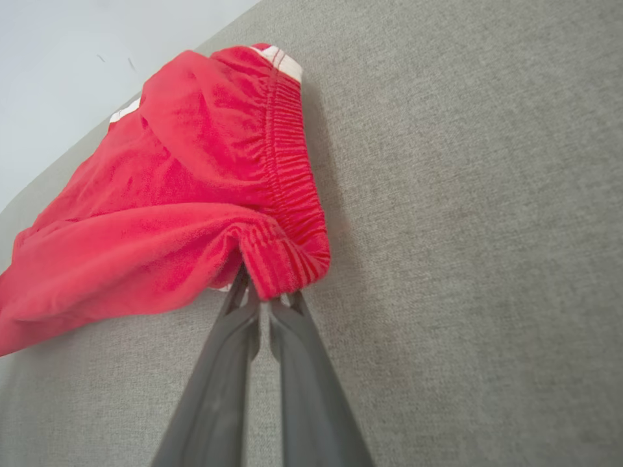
(1) what is distance of the point at 622,281 to the camera
(Unit: centimetres)
Solution: 8.9 centimeters.
(2) What distance separates the point at 613,151 from the camera? (Unit: centimetres)
Solution: 10.3 centimeters.
(3) From this vantage point, how far off is the point at 610,194? (Unit: centimetres)
Solution: 9.9 centimeters.
(4) Identify whichever of the point at 156,403 and the point at 563,265 lies farther from the camera.
Solution: The point at 156,403.
(5) What distance separates the point at 548,427 from the camera? (Unit: centimetres)
Solution: 8.3 centimeters.
(6) Find the distance between the point at 489,170 and the camera. (Unit: centimetres)
Solution: 11.9 centimeters.
(7) If you measured straight from the point at 610,194 to the point at 622,281 with a ruler, what would you get? (Unit: centimetres)
Solution: 2.6 centimeters.
